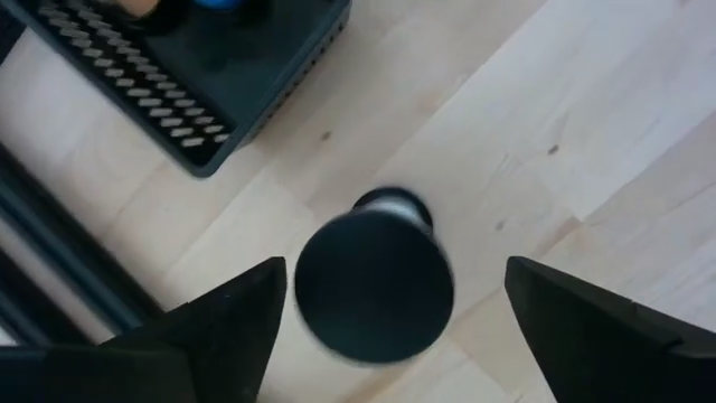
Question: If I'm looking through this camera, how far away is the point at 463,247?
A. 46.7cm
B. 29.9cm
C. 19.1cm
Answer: C. 19.1cm

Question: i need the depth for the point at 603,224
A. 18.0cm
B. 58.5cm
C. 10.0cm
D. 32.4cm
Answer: A. 18.0cm

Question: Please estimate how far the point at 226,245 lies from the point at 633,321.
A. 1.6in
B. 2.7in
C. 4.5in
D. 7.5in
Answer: D. 7.5in

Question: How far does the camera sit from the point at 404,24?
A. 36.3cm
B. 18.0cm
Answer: B. 18.0cm

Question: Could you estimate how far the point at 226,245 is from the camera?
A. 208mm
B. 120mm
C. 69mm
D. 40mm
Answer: A. 208mm

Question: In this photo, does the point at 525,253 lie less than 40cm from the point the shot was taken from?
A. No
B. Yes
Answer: B. Yes

